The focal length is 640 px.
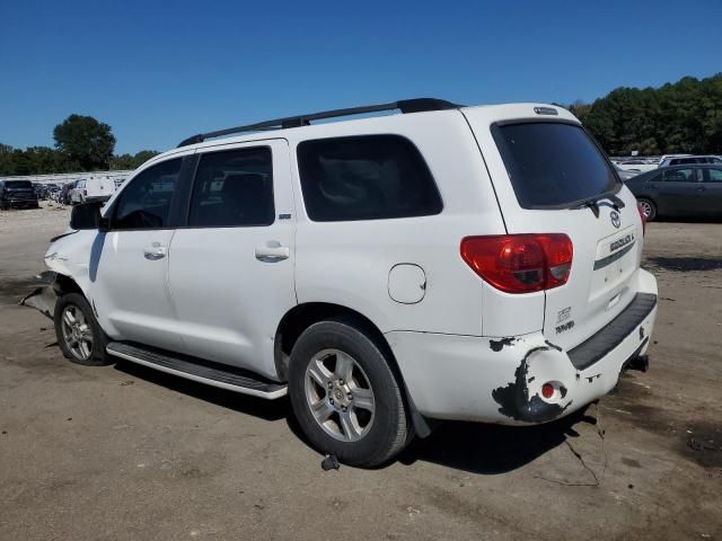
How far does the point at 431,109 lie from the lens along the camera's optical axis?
3.25 meters

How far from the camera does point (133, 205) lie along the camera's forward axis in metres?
4.88

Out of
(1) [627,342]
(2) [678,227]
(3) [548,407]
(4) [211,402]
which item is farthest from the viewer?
(2) [678,227]

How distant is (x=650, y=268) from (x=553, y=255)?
7307 millimetres

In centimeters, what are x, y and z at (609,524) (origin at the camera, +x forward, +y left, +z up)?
(291, -114, -116)

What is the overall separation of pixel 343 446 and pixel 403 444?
37 cm

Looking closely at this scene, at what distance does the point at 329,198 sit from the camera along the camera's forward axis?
3.54 metres

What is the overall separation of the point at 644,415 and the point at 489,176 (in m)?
2.18

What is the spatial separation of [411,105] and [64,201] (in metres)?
45.6

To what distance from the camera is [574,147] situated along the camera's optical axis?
3.78 m

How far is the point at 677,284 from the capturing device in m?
8.20

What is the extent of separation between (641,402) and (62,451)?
3.77 m

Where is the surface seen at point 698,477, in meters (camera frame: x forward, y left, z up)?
(3.30, -1.75, -1.08)

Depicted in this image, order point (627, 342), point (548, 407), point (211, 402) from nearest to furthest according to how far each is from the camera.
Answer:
point (548, 407) < point (627, 342) < point (211, 402)

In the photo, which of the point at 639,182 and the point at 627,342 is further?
the point at 639,182

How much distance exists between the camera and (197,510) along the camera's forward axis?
3168mm

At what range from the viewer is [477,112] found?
10.4 feet

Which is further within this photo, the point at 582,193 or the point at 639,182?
the point at 639,182

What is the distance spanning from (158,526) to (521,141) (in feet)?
8.60

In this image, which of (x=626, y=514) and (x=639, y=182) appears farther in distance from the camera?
(x=639, y=182)

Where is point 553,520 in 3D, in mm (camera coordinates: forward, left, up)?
(2961, -896, -1164)

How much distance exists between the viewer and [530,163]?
3238 mm

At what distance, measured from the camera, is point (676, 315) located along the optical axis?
659 centimetres
